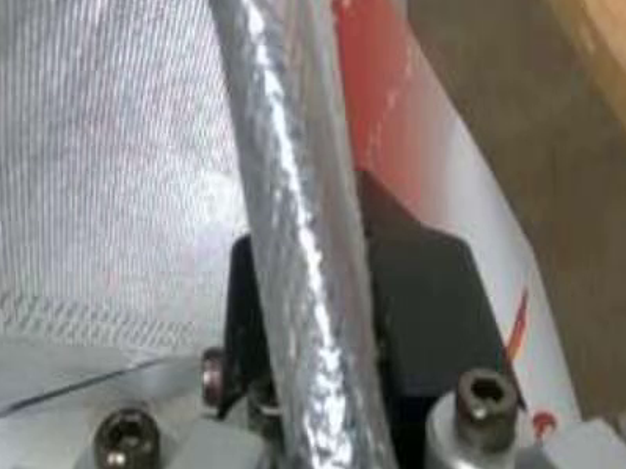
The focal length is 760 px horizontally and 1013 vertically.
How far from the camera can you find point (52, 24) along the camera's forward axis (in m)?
0.169

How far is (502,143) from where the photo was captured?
1296 mm

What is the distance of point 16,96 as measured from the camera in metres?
0.171

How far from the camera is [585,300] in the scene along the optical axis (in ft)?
3.681

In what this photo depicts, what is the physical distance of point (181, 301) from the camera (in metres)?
0.200

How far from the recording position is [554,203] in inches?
47.91

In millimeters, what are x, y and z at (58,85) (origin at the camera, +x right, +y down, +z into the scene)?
(-60, -26, 175)

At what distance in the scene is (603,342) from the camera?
108.3 cm

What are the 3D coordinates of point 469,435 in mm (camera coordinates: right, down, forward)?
(19, 18, 94)

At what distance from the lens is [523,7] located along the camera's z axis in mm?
1457

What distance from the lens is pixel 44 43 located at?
6.68 inches
